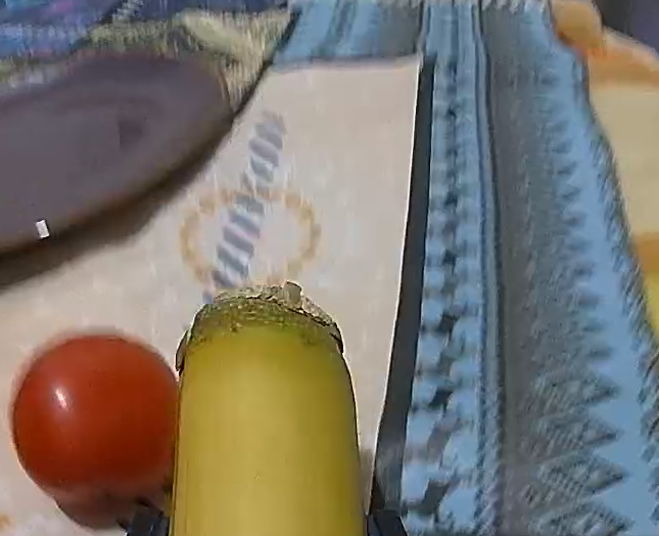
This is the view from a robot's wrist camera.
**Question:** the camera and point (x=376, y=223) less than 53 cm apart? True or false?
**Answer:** true

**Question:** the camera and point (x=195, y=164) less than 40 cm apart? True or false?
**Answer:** true

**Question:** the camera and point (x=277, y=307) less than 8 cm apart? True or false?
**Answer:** false

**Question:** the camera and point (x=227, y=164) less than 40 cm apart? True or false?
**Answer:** true

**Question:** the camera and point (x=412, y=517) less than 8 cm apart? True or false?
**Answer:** false

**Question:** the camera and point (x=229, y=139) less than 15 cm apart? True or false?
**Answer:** false

